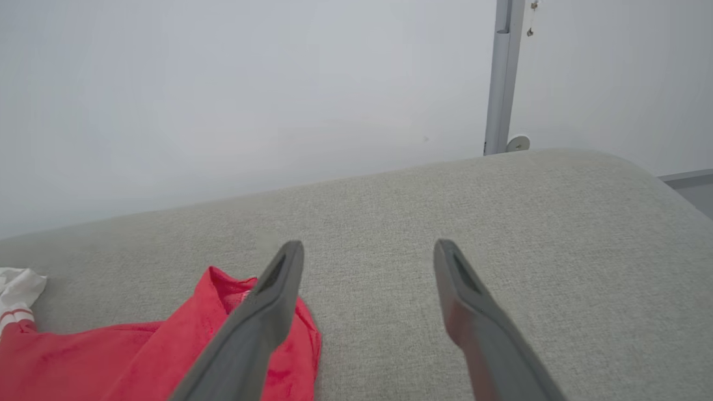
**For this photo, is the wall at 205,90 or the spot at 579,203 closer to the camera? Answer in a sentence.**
That would be the spot at 579,203.

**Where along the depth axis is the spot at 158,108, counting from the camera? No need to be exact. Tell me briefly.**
Approximately 19 inches.

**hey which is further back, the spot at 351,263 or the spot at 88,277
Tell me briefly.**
the spot at 88,277

